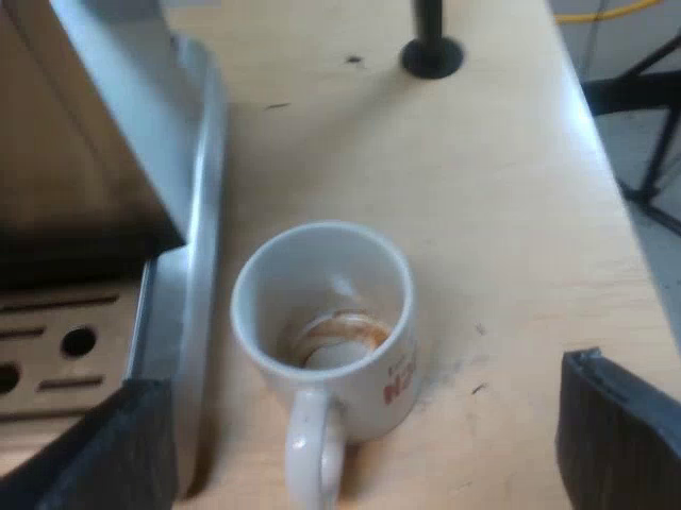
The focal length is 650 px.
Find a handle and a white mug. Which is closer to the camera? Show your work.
Handle: at (315, 438), depth: about 26.8 cm
White mug: at (325, 275), depth: about 33.7 cm
Comparison: 26.8 < 33.7
Answer: handle
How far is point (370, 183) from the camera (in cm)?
44.9
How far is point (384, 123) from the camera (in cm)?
48.0
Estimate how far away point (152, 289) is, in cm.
35.1
